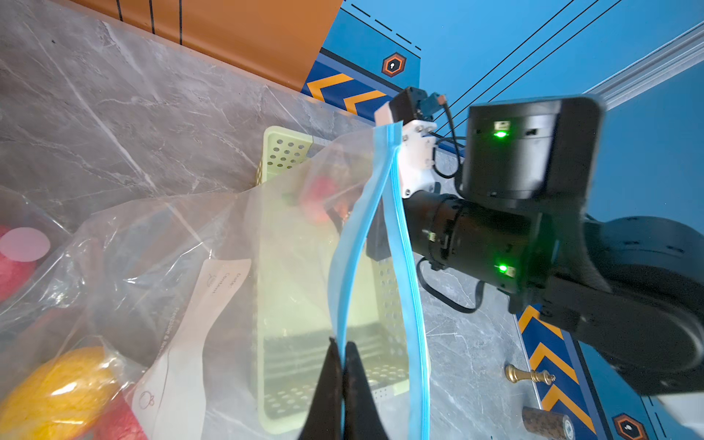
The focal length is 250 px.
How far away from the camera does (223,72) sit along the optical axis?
15.51 inches

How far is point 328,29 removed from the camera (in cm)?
39.6

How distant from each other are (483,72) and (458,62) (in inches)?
2.58

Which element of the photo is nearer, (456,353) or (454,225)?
(454,225)

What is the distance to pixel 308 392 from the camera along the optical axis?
0.950 ft

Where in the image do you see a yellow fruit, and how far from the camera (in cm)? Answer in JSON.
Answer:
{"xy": [57, 388], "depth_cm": 19.1}

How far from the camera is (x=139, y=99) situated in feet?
1.04

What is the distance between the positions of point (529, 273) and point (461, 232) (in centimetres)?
4.9

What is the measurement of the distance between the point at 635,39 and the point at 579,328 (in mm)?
639

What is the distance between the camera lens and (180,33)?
0.38m

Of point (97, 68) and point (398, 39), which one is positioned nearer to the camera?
point (97, 68)

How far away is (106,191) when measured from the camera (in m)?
0.27

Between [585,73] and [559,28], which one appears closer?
[559,28]

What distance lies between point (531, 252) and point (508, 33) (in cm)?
44.9

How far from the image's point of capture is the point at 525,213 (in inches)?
6.21

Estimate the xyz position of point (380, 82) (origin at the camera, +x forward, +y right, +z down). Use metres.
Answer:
(0.495, 0.071, -0.250)

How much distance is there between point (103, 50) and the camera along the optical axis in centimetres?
31.4

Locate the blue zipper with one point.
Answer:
(406, 274)

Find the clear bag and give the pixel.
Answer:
(183, 228)

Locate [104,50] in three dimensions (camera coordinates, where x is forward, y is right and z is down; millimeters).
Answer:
(314, -307, -198)
